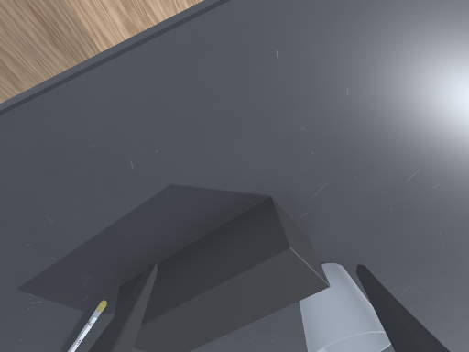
Sideways and up-down adjustment to point the claw at the spot at (110, 51)?
[A] left by 8.4 centimeters and down by 8.0 centimeters
[B] left by 8.4 centimeters and up by 8.0 centimeters
[C] right by 8.4 centimeters and up by 8.0 centimeters
[D] right by 8.4 centimeters and down by 8.0 centimeters
-> [B] left by 8.4 centimeters and up by 8.0 centimeters
In the gripper's frame, what's the up/down move from the current aim to the cup at (341, 317)?
[A] down by 16.3 centimeters
[B] up by 16.3 centimeters
-> [A] down by 16.3 centimeters
What is the depth gap between the gripper fingertips and the pencil at (88, 325), along the approach direction only?
[A] 42.5 centimeters
[B] 21.6 centimeters
[C] 30.3 centimeters
[D] 15.4 centimeters
-> [D] 15.4 centimeters
vertical distance from gripper axis to the pencil at (88, 325) (gripper frame)?
[A] up by 21.5 centimeters
[B] down by 21.5 centimeters
-> [B] down by 21.5 centimeters
